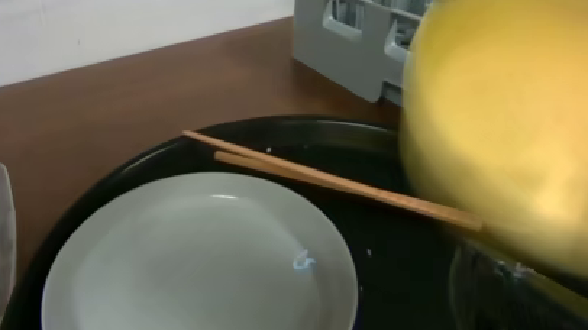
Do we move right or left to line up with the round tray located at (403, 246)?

right

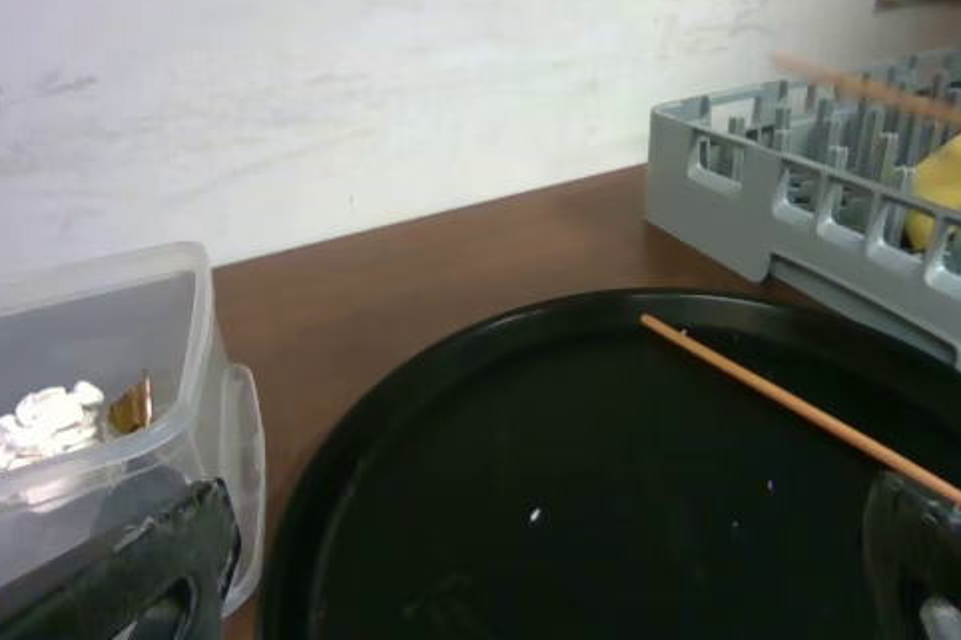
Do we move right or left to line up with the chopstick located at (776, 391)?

right

